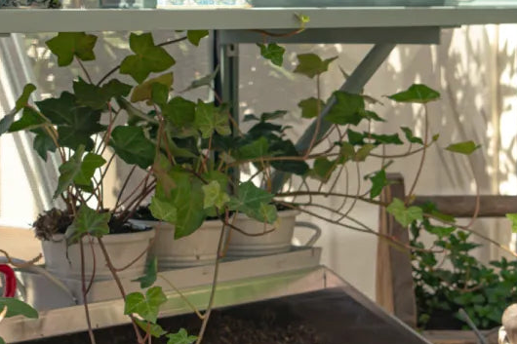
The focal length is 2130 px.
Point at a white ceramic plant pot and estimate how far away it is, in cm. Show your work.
Pixel: (95, 258)
Edge pixels: (45, 261), (148, 249)
Size in pixels = √((148 − 45)² + (261 − 249)²) = 104 px
Actual size ≈ 12.1 cm
Depth = focal length × actual size ÷ size in pixels = 2130 × 12.1 ÷ 104 = 247.8 cm
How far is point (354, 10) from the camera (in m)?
2.43
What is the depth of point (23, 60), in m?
2.80
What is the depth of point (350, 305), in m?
2.71
